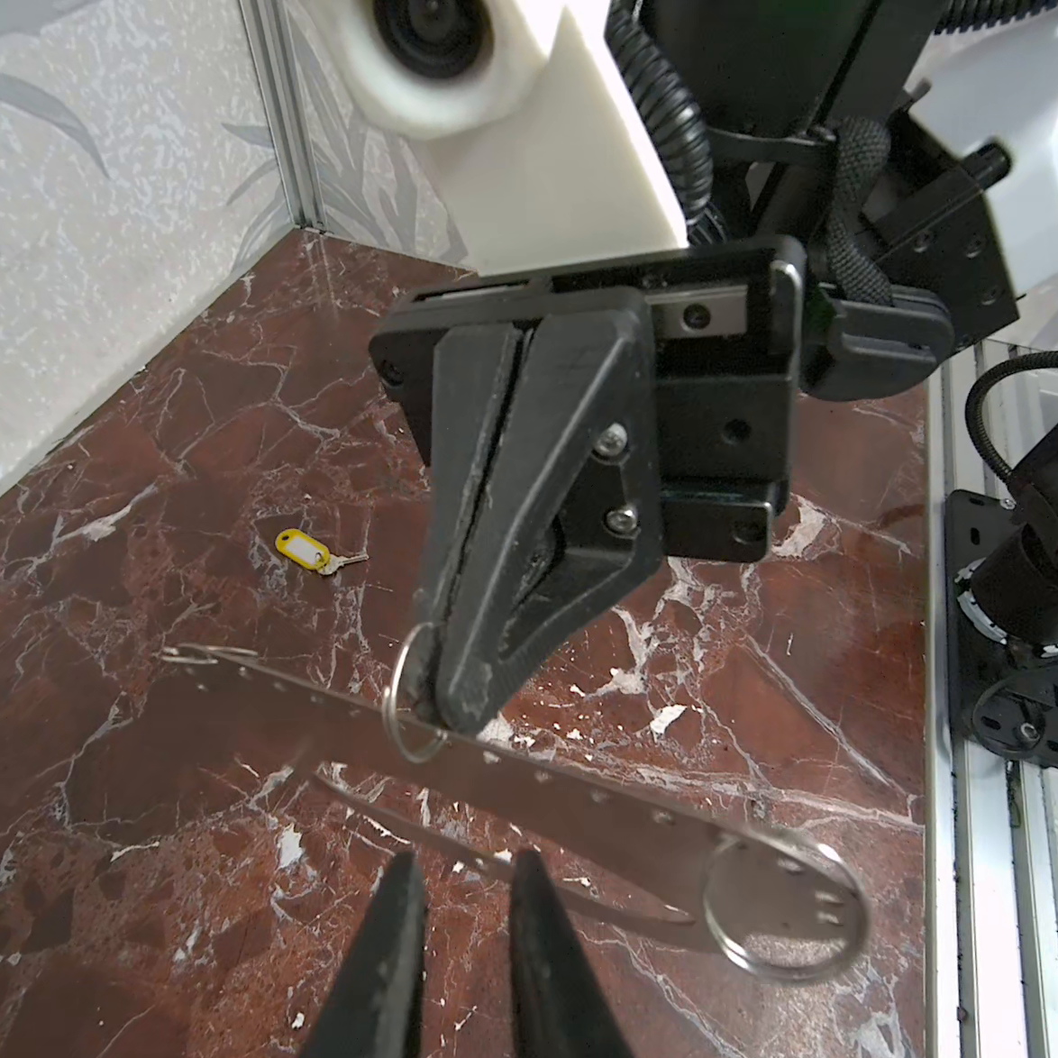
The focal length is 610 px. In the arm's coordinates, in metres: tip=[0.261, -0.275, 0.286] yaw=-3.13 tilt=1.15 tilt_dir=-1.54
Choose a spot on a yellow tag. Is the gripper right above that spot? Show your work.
Yellow tag: pixel (297, 546)
Spot straight below the gripper: (484, 1011)
Error right in the image ≈ -0.136 m
Error up in the image ≈ 0.275 m
Image right, in the arm's axes = (cos(yaw), sin(yaw)) = (cos(-3.13), sin(-3.13)) = (-1.000, -0.012)
Image up, in the arm's axes = (-sin(yaw), cos(yaw)) = (0.012, -1.000)
Move = error right · image right + error up · image up = -0.136 · (-1.000, -0.012) + 0.275 · (0.012, -1.000) = (0.139, -0.273) m
New position = tip + move = (0.261, -0.275) + (0.139, -0.273) = (0.400, -0.548) m
Distance to move = √(0.139² + (-0.273)²) = 0.306 m
Lined up (within 0.02 m)? 0.306 ≥ 0.02, so no
